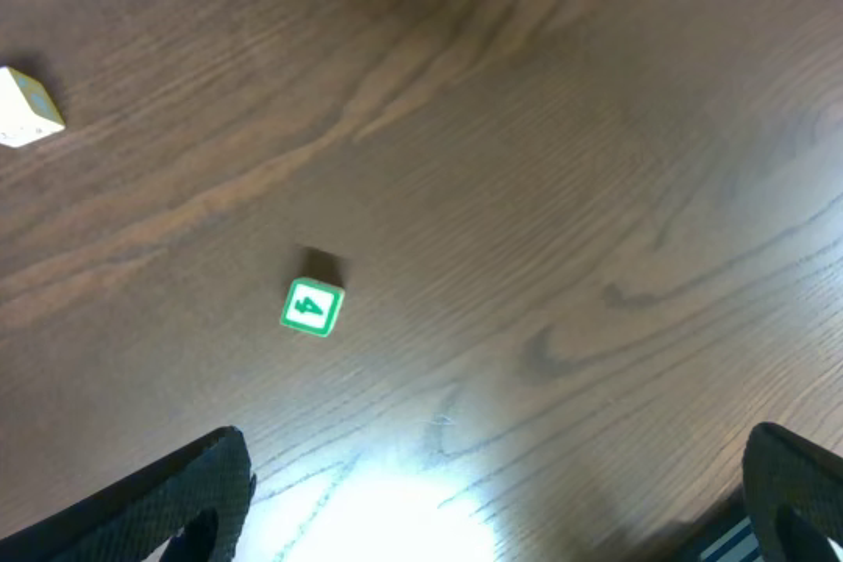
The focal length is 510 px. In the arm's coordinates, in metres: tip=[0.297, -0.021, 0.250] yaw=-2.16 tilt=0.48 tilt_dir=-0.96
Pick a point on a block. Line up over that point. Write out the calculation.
Block: at (27, 116)
Spot straight below the gripper: (420, 333)
Gap right in the picture: about -0.220 m
Gap up in the picture: about 0.125 m
Picture right, in the arm's axes = (cos(yaw), sin(yaw)) = (cos(-2.16), sin(-2.16)) = (-0.556, -0.831)
Picture up, in the arm's axes = (-sin(yaw), cos(yaw)) = (0.831, -0.556)
Move = gap right * picture right + gap up * picture up = -0.220 * (-0.556, -0.831) + 0.125 * (0.831, -0.556) = (0.226, 0.113) m
Goal = tip + move = (0.297, -0.021) + (0.226, 0.113) = (0.523, 0.092) m
Length of the move = sqrt(0.226^2 + 0.113^2) = 0.253 m
Already lined up (within 0.02 m)? 0.253 >= 0.02, so no
